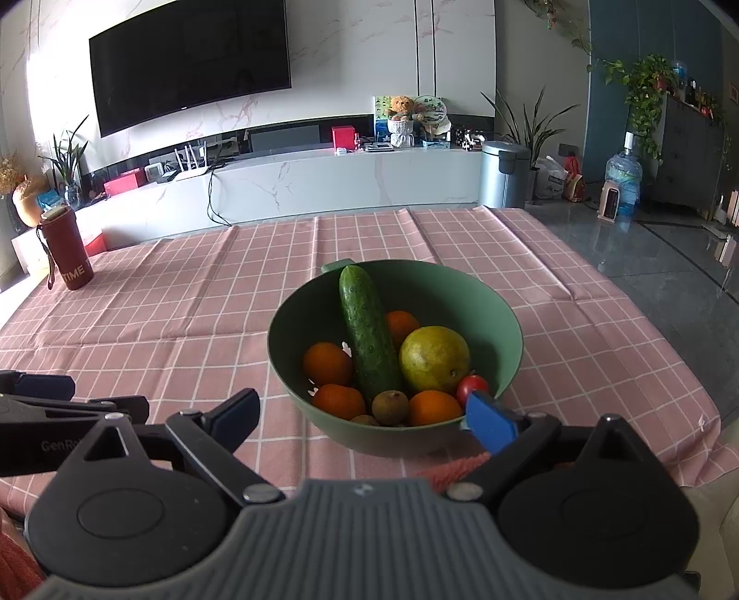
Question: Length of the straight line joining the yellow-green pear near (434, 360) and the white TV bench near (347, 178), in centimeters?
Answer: 165.2 cm

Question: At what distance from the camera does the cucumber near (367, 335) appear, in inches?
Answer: 11.5 in

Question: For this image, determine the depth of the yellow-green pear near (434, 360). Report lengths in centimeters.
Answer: 26.5 cm

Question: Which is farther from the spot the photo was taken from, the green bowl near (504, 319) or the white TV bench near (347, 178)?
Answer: The white TV bench

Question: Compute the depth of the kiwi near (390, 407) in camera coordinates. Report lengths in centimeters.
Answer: 24.4 cm

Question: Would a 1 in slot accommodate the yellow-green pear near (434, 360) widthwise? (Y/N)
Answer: N

